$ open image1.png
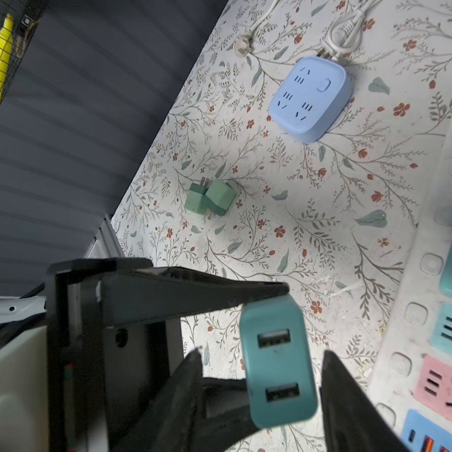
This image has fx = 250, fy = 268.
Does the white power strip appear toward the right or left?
right

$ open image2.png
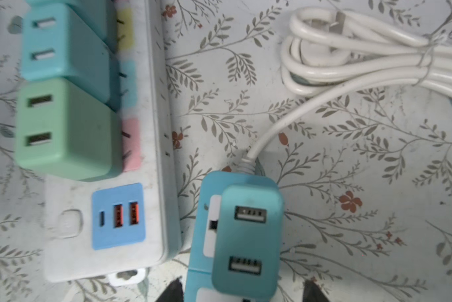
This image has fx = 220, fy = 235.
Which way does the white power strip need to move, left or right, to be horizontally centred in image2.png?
right

